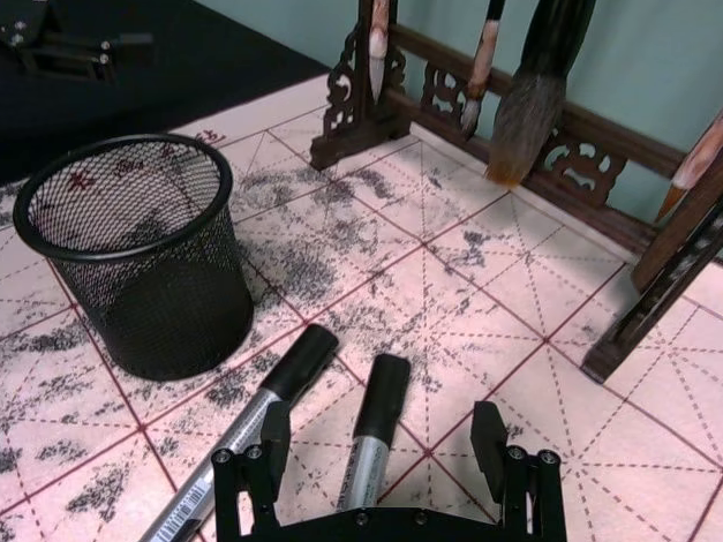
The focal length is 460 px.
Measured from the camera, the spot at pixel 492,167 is 26.5 cm away.
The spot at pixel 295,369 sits 22.9 cm from the camera.
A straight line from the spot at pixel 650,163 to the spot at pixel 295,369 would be 20.2 cm long.
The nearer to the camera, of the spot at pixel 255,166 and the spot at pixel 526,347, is the spot at pixel 526,347.
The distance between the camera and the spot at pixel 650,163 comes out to 21.9 cm.
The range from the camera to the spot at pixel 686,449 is 22.2 cm.
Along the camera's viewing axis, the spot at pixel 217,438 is 21.9 cm out.
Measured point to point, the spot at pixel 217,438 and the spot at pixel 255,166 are 22.8 cm apart.
